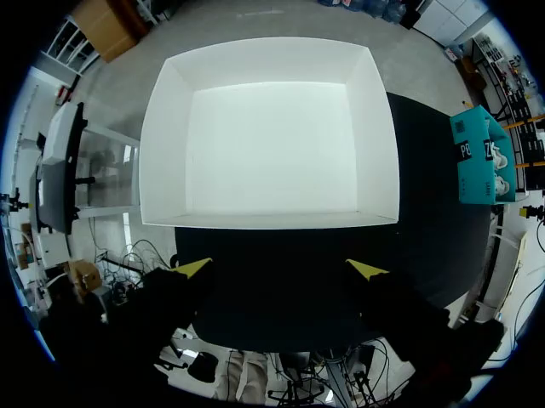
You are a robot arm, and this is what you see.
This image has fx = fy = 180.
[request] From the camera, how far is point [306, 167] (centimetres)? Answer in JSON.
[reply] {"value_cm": 34.8}
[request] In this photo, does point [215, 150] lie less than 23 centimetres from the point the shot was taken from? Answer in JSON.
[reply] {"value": false}
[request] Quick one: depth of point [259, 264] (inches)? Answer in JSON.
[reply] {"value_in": 13.9}
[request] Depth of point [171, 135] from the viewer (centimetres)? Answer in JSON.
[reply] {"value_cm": 28.7}
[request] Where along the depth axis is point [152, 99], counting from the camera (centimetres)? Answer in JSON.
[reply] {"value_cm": 20.9}
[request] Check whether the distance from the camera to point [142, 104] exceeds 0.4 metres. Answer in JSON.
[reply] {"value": true}
